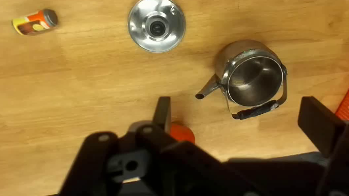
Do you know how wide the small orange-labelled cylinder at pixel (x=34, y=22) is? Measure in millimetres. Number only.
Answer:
26
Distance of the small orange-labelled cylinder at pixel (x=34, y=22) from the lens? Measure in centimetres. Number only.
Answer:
35.6
